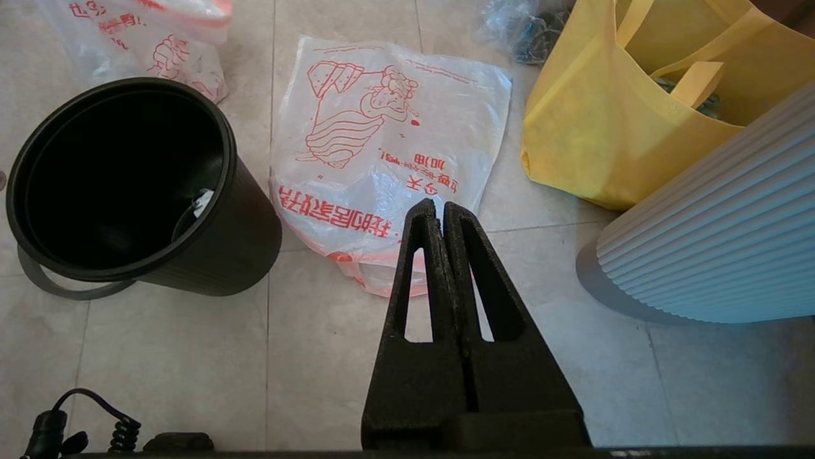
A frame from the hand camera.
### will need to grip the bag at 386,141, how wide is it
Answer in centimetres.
35.6 centimetres

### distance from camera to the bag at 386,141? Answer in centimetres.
About 59.6 centimetres from the camera.

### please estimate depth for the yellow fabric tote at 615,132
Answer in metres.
0.514 metres.

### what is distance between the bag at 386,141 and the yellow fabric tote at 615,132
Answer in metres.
approx 0.306 metres

